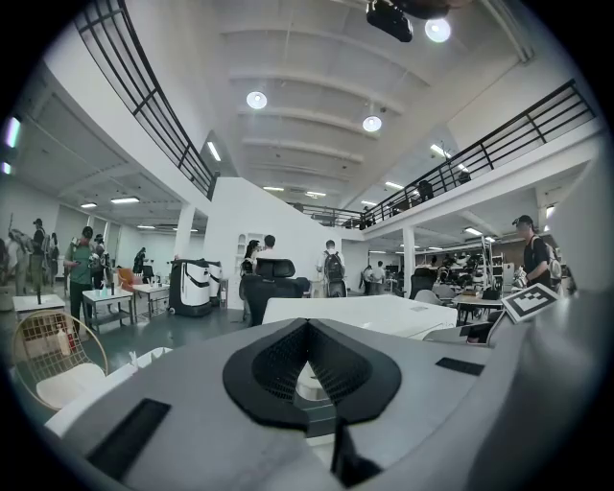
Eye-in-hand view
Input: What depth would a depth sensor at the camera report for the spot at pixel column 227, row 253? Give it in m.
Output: 3.62
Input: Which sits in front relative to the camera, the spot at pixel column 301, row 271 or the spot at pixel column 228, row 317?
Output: spot at pixel column 228, row 317
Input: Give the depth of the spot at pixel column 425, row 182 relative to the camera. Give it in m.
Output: 3.58
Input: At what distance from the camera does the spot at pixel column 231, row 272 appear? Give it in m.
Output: 3.53
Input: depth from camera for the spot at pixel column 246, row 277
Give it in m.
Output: 1.16
